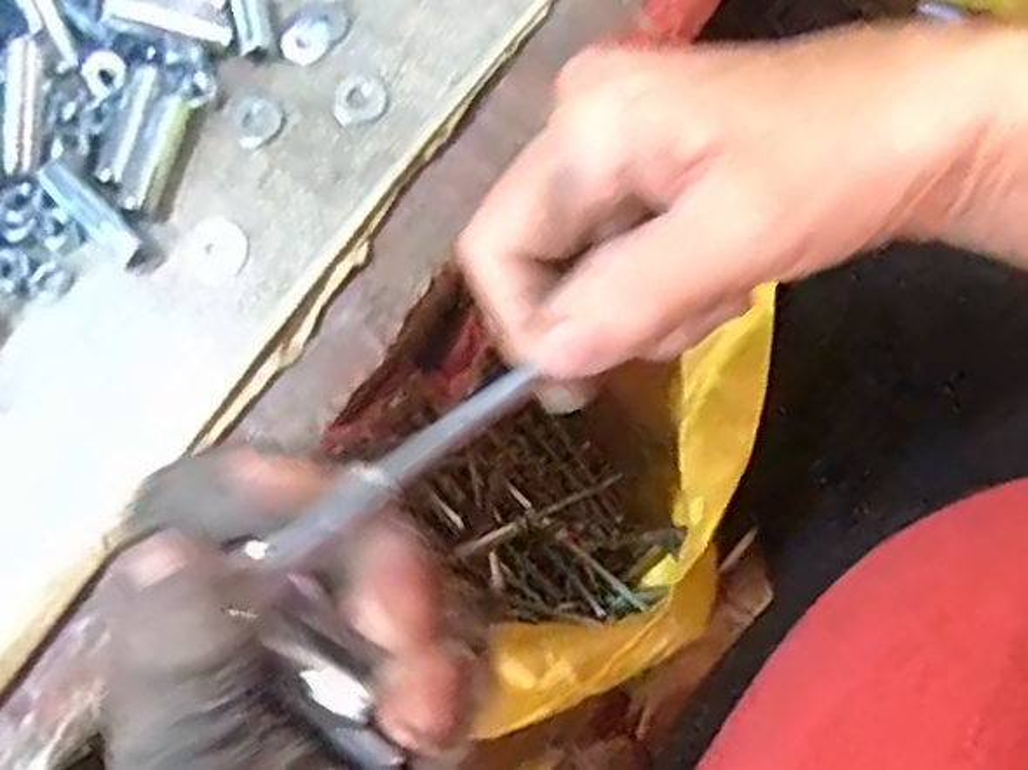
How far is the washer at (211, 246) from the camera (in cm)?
32.2
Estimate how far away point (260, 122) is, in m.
0.333
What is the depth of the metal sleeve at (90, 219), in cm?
31.7
